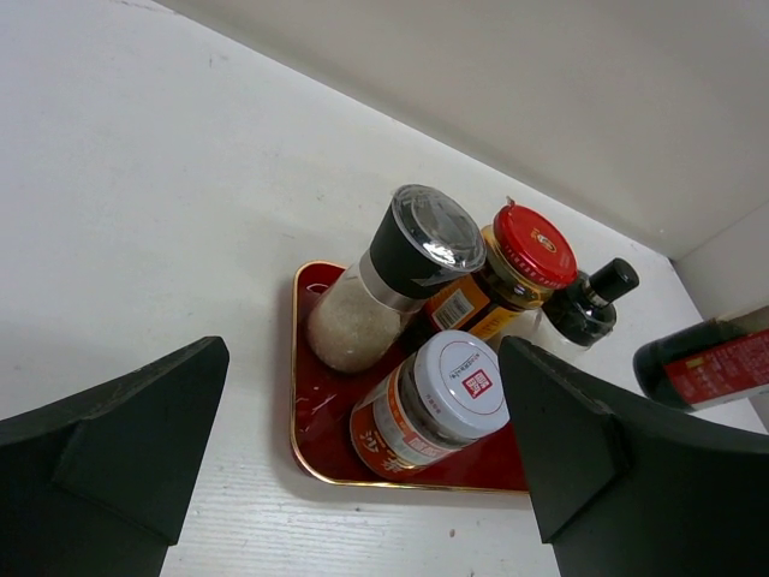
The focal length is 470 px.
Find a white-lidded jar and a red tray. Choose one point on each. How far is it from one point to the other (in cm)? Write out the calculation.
White-lidded jar: pixel (439, 403), depth ≈ 24.2 cm
Red tray: pixel (325, 393), depth ≈ 31.8 cm
Offset in the image plane ≈ 6.8 cm
Depth offset = 31.8 − 24.2 = 7.6 cm
Distance = √(offset in the image plane² + depth offset²) = √(6.8² + 7.6²) = 10.2 cm
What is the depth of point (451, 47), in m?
0.572
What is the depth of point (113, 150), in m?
0.349
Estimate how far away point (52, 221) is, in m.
0.293
